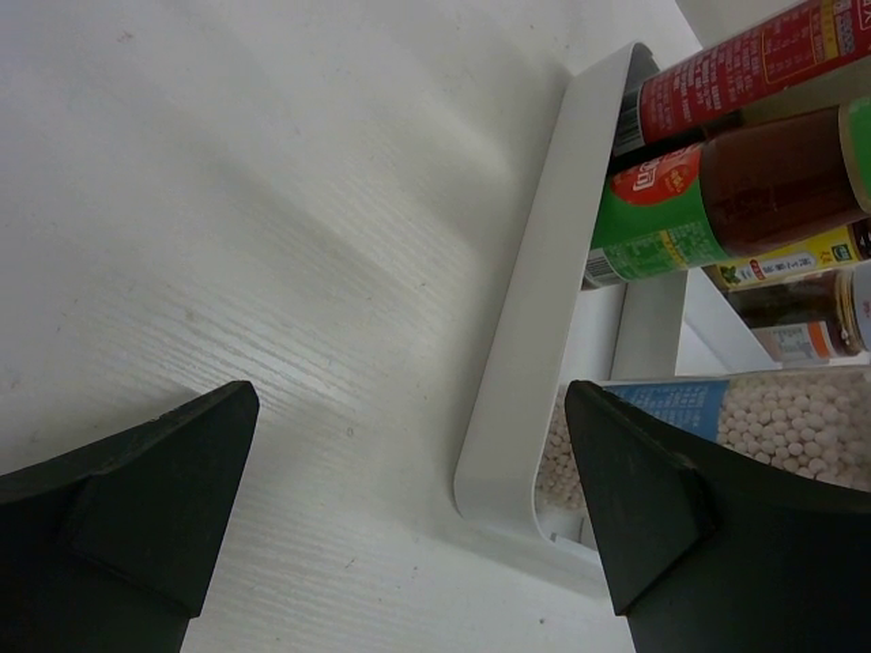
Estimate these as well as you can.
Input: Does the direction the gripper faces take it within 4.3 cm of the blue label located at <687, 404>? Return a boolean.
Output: false
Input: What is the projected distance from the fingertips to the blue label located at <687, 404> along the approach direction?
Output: 13 mm
